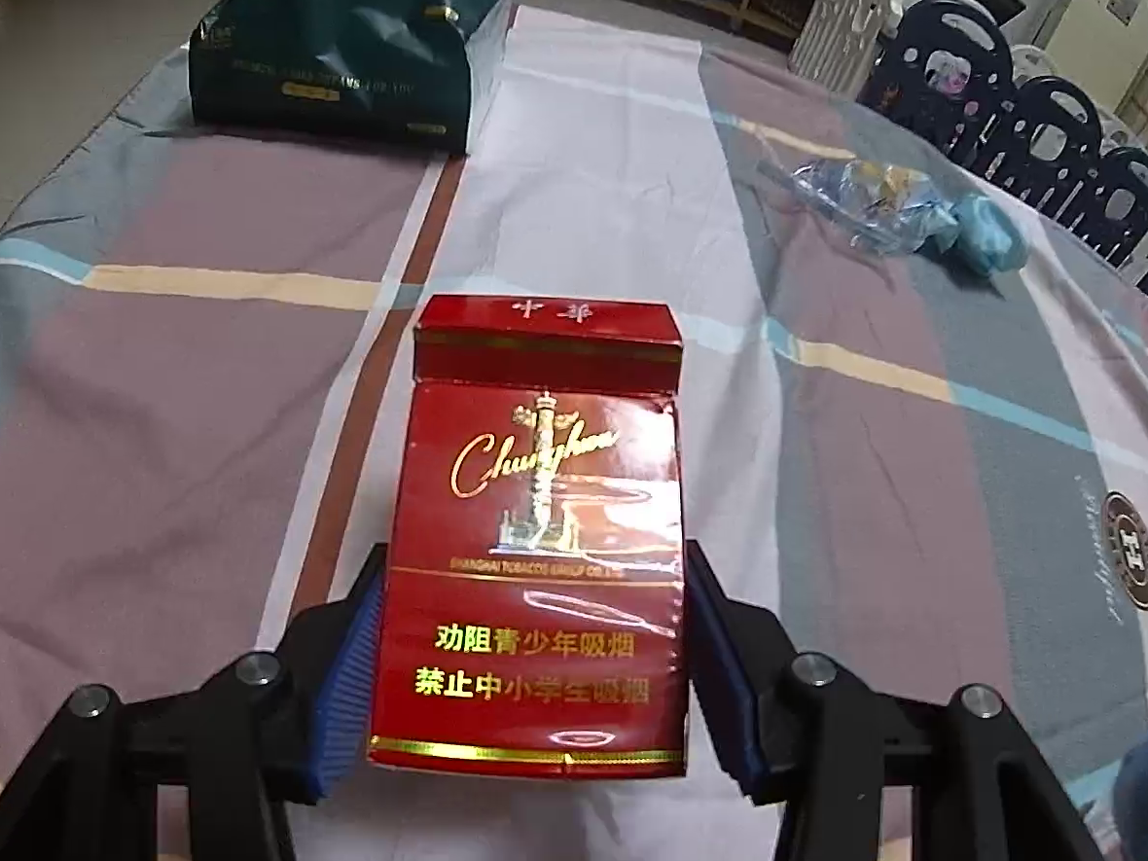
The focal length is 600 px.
After a top-bottom mirror of this image, would the dark green bag located at x=354, y=37 sit in the left or right half?
Answer:
Left
If this photo were printed mirror-reversed across a two-page spread, which page would the dark green bag located at x=354, y=37 be on, left or right?
Answer:
Right
